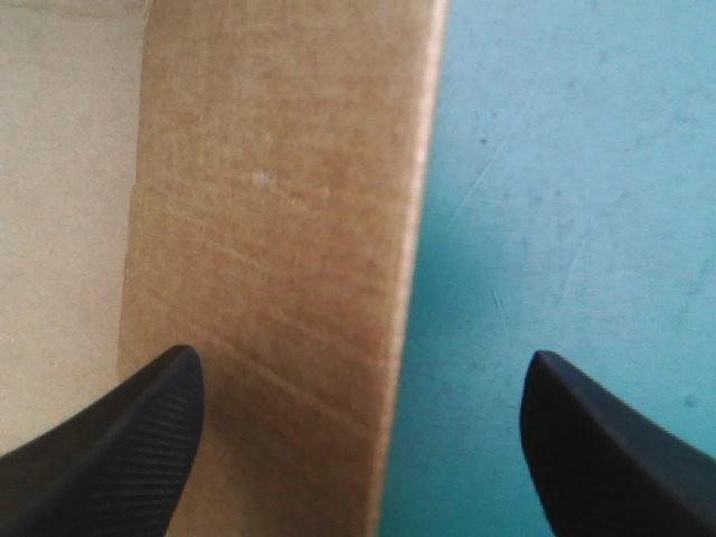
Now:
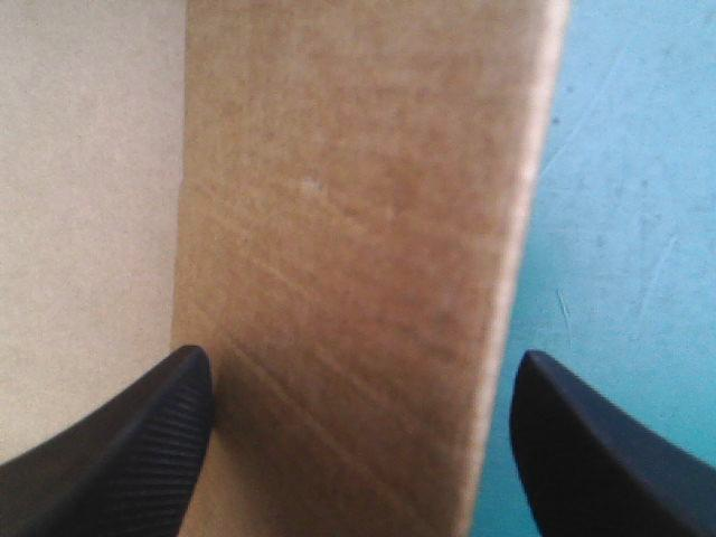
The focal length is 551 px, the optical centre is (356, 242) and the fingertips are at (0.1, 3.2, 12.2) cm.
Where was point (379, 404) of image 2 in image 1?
[321, 341]
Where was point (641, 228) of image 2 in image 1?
[558, 231]
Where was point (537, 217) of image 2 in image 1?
[472, 221]
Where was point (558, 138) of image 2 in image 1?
[487, 155]
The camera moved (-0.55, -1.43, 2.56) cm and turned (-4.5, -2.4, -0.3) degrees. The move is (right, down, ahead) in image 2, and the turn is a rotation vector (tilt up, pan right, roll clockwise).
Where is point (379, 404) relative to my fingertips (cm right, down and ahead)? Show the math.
Same point in image 1: (321, 341)
Lens distortion: small
Corrected for the turn = (321, 341) rotated by (4.5, 2.4, 0.3) degrees = (344, 297)
Shift in y = 297 − 404 = -107 px
Pixels from centre = 297 − 242 = 55 px
Depth = (focal length × move down − pixels from centre × move ahead) ÷ shift = (551 × (-1.43) − 55 × 2.56) ÷ (-107) = (-787.93 − 140.8) ÷ (-107) = -928.73 ÷ (-107) = 8.7 cm
Right of the camera = (x − centre x) × depth ÷ focal length = (379 − 356) × 8.7 ÷ 551 = 0.4 cm
Down from the camera = (y − centre y) × depth ÷ focal length = (404 − 242) × 8.7 ÷ 551 = 2.6 cm
From the fingertips = (right, down, depth) − fingertips = (0.4, 2.6, 8.7) − (0.1, 3.2, 12.2) = (0.3, -0.6, -3.5) cm
Between the fingers? no
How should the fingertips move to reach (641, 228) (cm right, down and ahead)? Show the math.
Same point in image 1: (558, 231)
Lens distortion: small
Corrected for the turn = (558, 231) rotated by (4.5, 2.4, 0.3) degrees = (586, 188)
Shift in x = 586 − 641 = -55 px
Pixels from centre = 586 − 356 = 230 px
Depth = (focal length × move right − pixels from centre × move ahead) ÷ shift = (551 × (-0.55) − 230 × 2.56) ÷ (-55) = (-303.05 − 588.8) ÷ (-55) = -891.85 ÷ (-55) = 16.2 cm
Right of the camera = (x − centre x) × depth ÷ focal length = (641 − 356) × 16.2 ÷ 551 = 8.4 cm
Down from the camera = (y − centre y) × depth ÷ focal length = (228 − 242) × 16.2 ÷ 551 = -0.4 cm
From the fingertips = (right, down, depth) − fingertips = (8.4, -0.4, 16.2) − (0.1, 3.2, 12.2) = (8.3, -3.6, 4.0) cm
Between the fingers? no
